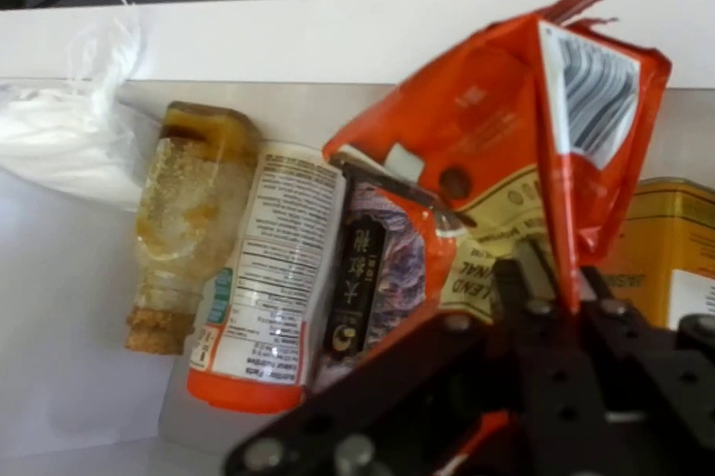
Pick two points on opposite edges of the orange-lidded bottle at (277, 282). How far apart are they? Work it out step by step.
Real size: about 5.6 cm
Endpoints: (232, 267), (329, 301)
Apparent size = sqrt((329 - 232)^2 + (301 - 267)^2) = 103 px
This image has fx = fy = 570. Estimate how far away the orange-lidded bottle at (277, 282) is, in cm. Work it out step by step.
Depth = focal length * real size / apparent size = 570 * 5.6 / 103 = 31.0 cm
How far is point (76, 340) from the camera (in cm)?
35.7
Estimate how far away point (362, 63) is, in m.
0.22
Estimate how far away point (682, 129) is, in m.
0.21
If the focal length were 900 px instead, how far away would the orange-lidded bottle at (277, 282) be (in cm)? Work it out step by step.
Depth = focal length * real size / apparent size = 900 * 5.6 / 103 = 48.9 cm
